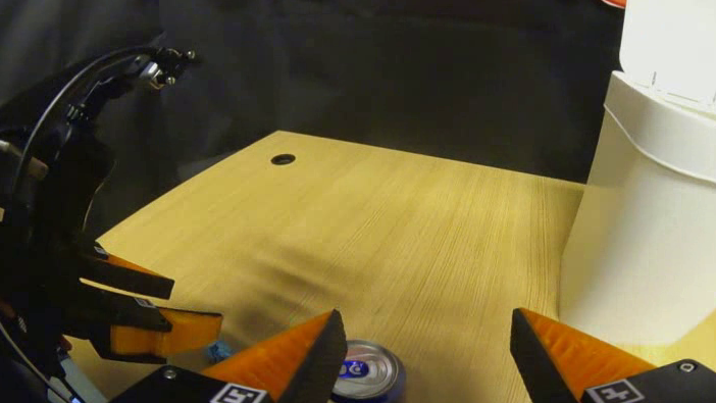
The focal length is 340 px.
Let me know whether pixel (x=444, y=19) is farther from the camera than 30in. Reply YES or NO.
=> NO
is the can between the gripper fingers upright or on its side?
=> It is standing upright.
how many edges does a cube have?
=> 12 edges
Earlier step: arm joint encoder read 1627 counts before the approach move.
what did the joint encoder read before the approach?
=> It read 1627 counts.
Estimate depth: the garbage bin at pixel (x=685, y=231). Answer in inches.
=> 5.9in
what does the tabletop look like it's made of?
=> wood or wood-look laminate
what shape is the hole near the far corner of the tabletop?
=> The hole is round, looking oval from this angle.
How far is the black cloth wall at pixel (x=420, y=67) from where the picture was taken (inches)?
=> 20.2in
